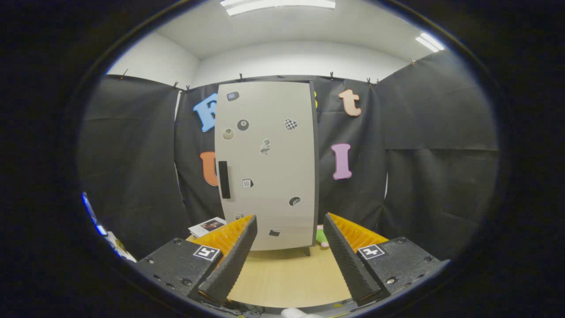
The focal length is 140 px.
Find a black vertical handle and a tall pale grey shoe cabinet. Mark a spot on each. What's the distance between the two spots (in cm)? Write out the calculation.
Black vertical handle: pixel (224, 179), depth ≈ 35.7 cm
Tall pale grey shoe cabinet: pixel (266, 163), depth ≈ 38.5 cm
Gap across the image ≈ 12.4 cm
Depth gap = 38.5 - 35.7 = 2.8 cm
Straight-line distance = √(gap across the image² + depth gap²) = √(12.4² + 2.8²) = 12.7 cm
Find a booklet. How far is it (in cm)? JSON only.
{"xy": [207, 226], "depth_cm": 68.7}
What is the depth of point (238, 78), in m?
1.031
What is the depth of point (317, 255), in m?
0.589
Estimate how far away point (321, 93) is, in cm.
96.5
